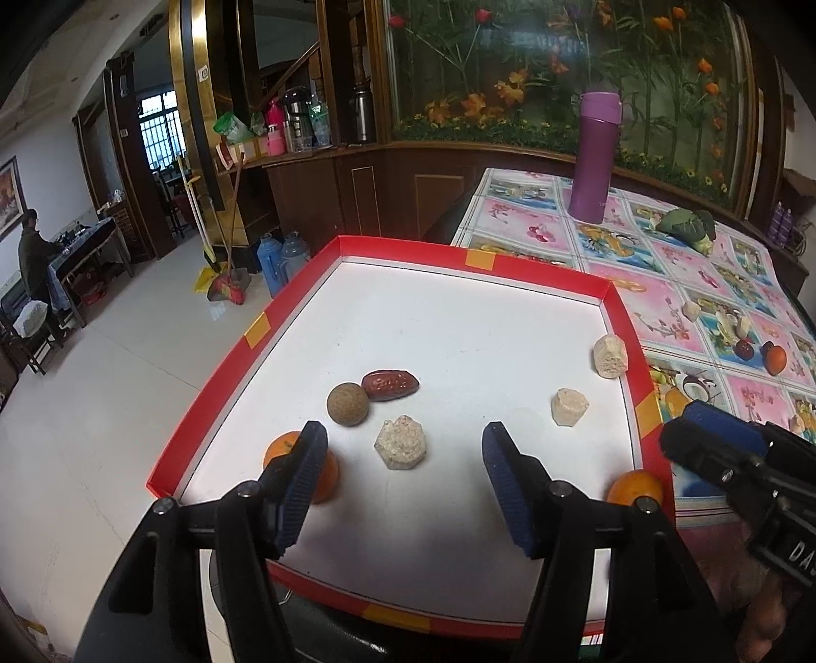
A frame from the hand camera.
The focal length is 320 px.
Q1. With the gripper opened to 2.2 in, will the brown ball fit between the fingers?
A: Yes
B: No
A1. A

Q2. Along the viewing direction, how far away is the brown ball?
A: 12 in
B: 6 in
C: 23 in
A2. B

Q3. how far away is the red-rimmed white tray from the camera in this shot
A: 6 in
B: 17 in
C: 10 in
D: 28 in
A3. C

Q4. Which one is less deep in the scene, the purple flask or the red date?
A: the red date
B: the purple flask
A4. A

